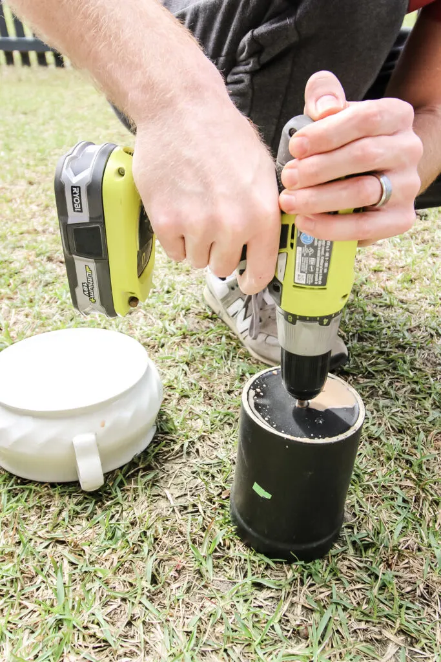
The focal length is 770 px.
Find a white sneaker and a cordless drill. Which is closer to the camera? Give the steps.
White sneaker: at (255, 320), depth ~ 81.5 cm
Cordless drill: at (129, 258), depth ~ 58.9 cm
Depths: 58.9 < 81.5
Closer to the camera: cordless drill
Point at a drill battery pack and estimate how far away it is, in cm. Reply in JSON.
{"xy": [103, 229], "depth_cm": 57.7}
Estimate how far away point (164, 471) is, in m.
0.677
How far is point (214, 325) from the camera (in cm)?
88.1
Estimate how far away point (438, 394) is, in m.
0.772
